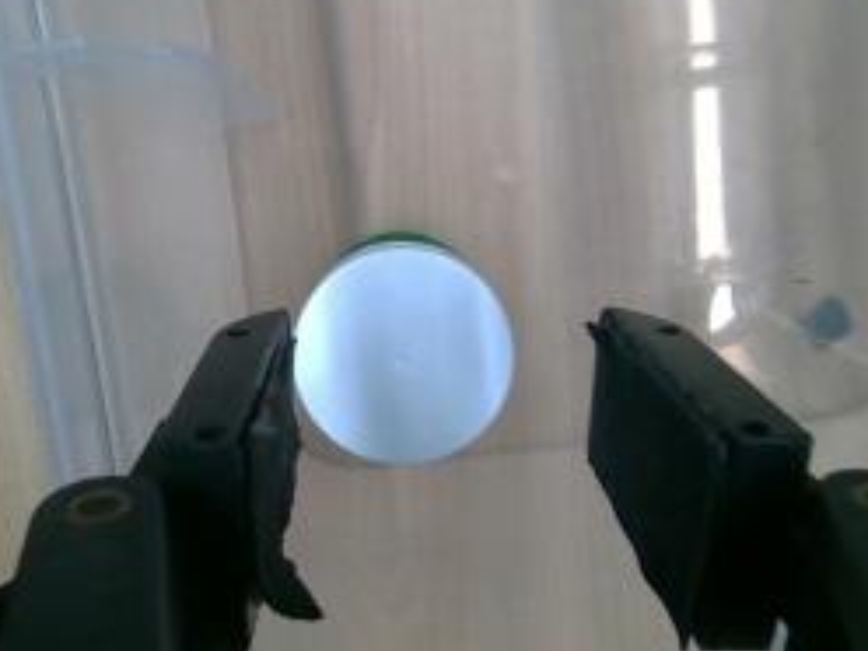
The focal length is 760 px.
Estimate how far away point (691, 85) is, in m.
0.185
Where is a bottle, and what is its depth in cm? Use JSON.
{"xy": [404, 355], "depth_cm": 13.5}
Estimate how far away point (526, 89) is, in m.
0.185
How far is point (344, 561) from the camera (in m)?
0.208
